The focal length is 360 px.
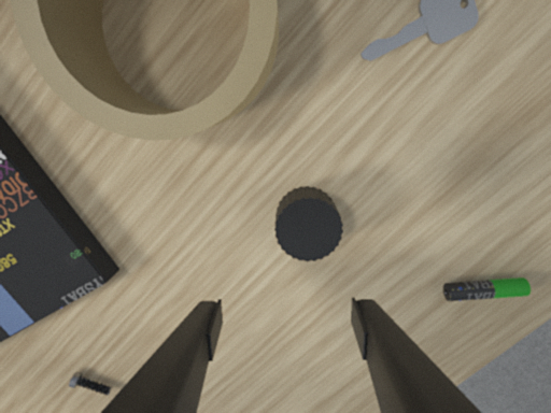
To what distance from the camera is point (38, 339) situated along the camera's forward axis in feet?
0.75

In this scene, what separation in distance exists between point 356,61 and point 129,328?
0.20 metres

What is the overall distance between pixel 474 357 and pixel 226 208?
0.18 metres

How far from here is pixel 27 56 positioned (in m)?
0.18

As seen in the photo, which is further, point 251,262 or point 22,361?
point 22,361

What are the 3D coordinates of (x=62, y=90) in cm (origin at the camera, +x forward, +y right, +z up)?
(13.6, -8.1, 4.4)

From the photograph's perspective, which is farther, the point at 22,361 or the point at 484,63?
the point at 22,361

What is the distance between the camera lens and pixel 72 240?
190mm

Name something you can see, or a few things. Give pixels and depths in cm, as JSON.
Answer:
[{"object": "battery", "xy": [486, 289], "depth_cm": 19.9}, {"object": "key", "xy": [431, 23], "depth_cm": 16.7}, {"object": "bolt", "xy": [88, 384], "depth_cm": 22.9}, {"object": "cap", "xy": [308, 224], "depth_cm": 17.5}]

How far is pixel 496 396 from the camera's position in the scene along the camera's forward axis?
1143 mm

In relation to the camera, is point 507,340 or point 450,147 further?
point 507,340

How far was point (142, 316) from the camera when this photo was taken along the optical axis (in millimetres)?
221

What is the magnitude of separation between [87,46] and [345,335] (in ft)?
0.68

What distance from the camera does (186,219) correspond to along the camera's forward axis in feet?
0.66

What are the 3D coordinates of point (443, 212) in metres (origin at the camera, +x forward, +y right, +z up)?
(0.197, 0.093, -0.003)

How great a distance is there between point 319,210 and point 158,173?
0.293 ft

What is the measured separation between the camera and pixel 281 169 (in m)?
0.19

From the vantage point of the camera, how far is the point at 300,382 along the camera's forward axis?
23.2 centimetres
